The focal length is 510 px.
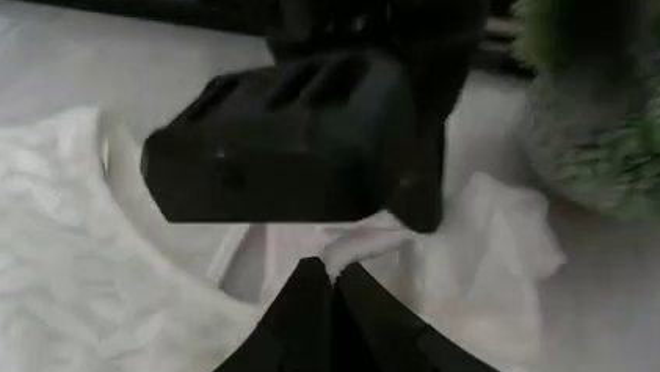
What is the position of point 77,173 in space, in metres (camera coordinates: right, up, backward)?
(-0.128, 0.006, -0.247)

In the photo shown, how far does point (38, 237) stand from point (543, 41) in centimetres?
24.6

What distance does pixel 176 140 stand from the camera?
10.5cm

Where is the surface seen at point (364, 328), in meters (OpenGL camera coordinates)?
(0.005, -0.021, -0.074)

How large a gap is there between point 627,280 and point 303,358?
0.262 metres

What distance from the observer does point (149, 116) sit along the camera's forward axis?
0.940 ft

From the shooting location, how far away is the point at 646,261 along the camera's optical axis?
28.2 centimetres

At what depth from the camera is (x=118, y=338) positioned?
0.213 m

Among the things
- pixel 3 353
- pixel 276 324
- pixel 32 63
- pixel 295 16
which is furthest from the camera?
pixel 32 63

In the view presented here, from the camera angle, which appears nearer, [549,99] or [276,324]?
[276,324]

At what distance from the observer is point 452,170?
0.969 feet

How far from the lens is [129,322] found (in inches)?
8.54

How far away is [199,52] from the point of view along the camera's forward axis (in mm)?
319

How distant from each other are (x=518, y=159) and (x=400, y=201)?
0.142 m

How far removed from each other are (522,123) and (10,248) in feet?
0.901

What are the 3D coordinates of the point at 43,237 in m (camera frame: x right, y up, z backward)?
(-0.138, -0.025, -0.231)

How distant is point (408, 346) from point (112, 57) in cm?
29.9

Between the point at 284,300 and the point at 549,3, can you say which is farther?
the point at 549,3

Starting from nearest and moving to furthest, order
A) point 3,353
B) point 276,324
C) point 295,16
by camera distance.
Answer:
point 276,324
point 295,16
point 3,353

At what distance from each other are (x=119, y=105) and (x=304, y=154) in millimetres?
234

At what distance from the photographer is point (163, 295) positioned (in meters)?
0.225

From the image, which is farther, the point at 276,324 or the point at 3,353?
the point at 3,353

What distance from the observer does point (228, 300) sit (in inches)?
9.04
